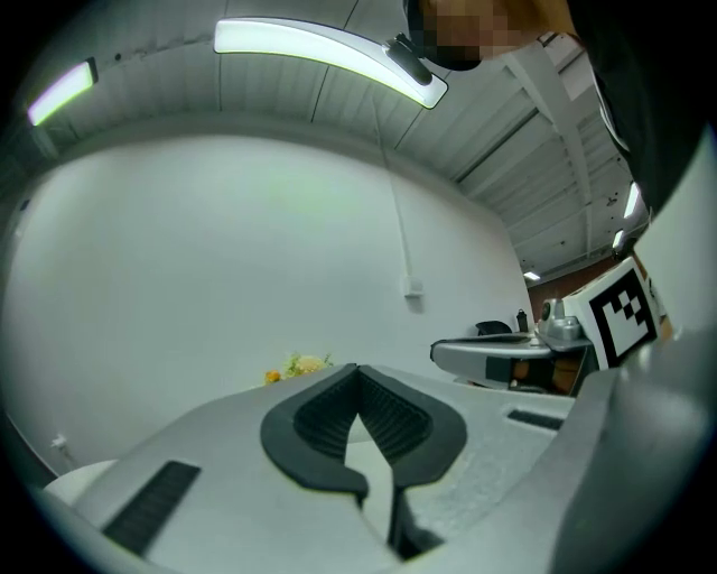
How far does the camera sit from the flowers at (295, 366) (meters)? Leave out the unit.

0.311

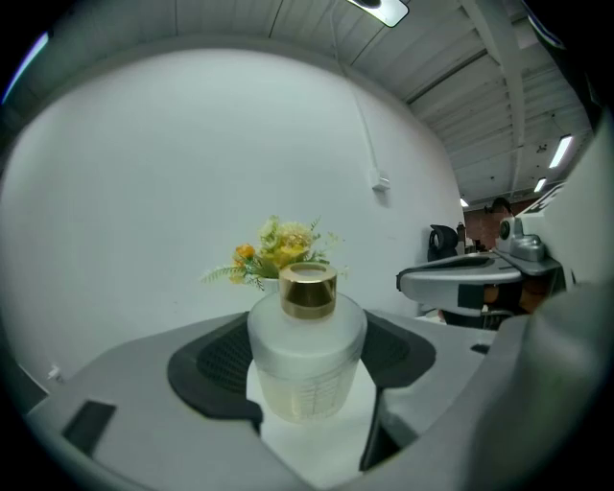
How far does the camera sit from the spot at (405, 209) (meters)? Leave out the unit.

0.672

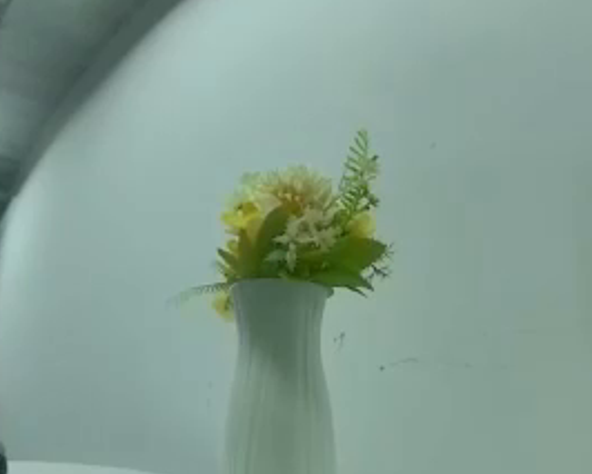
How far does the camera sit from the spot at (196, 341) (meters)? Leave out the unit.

0.547

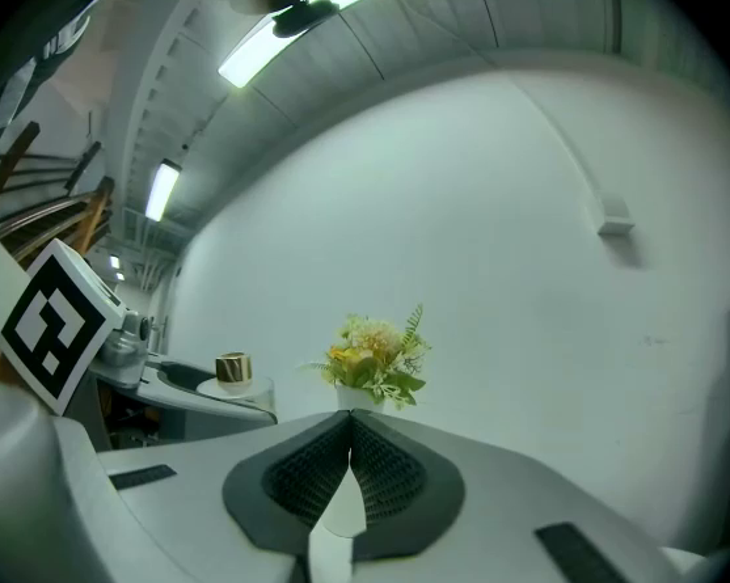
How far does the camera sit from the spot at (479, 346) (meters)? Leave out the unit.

0.337

